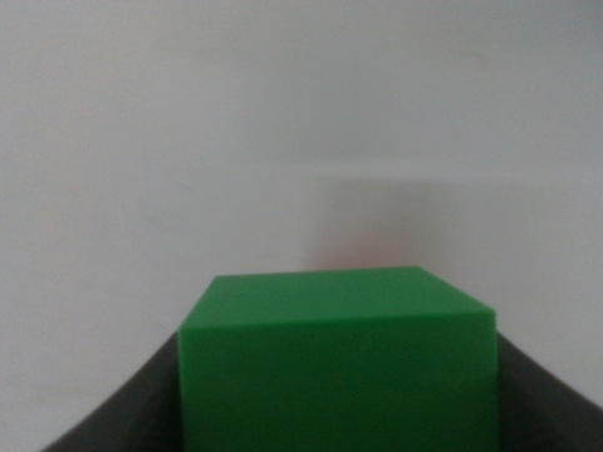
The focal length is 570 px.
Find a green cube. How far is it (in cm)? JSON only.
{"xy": [338, 359], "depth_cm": 9.6}
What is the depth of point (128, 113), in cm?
24.8
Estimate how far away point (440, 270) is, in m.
0.258
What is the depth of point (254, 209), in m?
0.250
